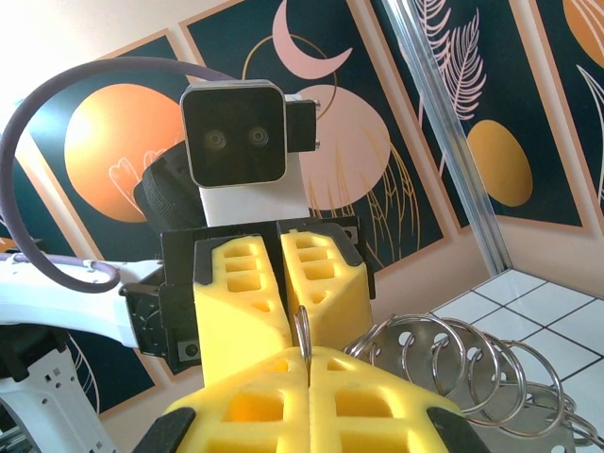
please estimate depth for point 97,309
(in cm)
29.9 cm
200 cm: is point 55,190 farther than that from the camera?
nope
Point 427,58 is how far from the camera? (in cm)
74.2 cm
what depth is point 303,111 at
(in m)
0.167 m
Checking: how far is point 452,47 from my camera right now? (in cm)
67.4 cm
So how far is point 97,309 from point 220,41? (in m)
0.589 m
